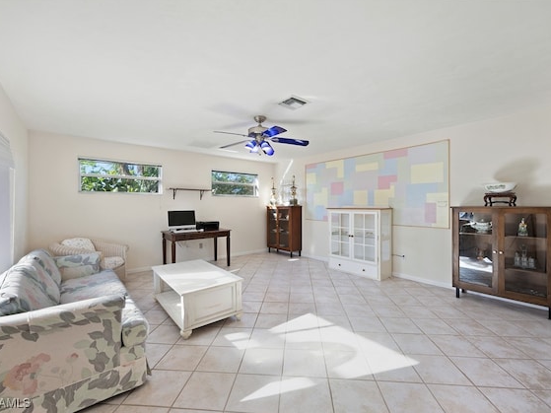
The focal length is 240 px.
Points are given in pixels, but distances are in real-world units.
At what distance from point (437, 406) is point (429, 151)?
10.9ft

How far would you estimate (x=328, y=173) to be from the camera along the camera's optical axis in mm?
5160

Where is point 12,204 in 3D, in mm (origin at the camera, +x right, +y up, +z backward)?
(-2939, 23, -2763)

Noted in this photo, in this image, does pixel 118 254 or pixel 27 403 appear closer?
pixel 27 403

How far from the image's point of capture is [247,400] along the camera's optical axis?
62.4 inches

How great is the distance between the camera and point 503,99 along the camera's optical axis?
8.41ft

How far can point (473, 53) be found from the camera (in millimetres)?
1783

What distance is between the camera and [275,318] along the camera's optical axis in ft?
8.83

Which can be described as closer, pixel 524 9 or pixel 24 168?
pixel 524 9

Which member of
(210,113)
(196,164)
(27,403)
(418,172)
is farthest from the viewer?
(196,164)

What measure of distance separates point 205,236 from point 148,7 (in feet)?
12.3

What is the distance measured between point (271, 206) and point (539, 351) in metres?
4.86

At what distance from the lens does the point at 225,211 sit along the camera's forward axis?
5661 millimetres

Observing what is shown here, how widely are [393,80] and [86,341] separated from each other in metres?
3.01

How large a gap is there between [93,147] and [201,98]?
2.79m

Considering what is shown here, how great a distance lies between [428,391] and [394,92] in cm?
250

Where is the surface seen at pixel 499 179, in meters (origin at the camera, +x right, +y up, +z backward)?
(2.89, 0.34, -3.12)

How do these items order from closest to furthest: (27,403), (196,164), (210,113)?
(27,403)
(210,113)
(196,164)

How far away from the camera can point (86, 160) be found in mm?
4094

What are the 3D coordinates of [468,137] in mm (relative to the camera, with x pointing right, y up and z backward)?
(2676, 957, -3355)

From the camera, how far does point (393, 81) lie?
7.16 feet

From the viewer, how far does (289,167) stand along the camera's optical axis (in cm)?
605
